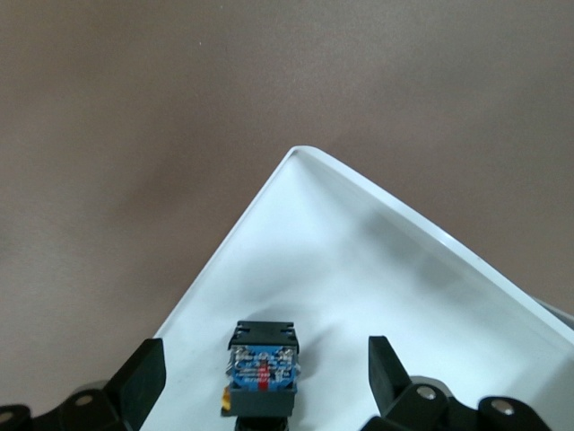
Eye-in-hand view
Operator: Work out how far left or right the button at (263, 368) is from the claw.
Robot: left by 0.002 m
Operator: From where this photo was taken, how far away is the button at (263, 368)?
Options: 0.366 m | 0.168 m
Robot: 0.168 m
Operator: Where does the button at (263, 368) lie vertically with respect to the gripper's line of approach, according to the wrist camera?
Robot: down by 0.014 m
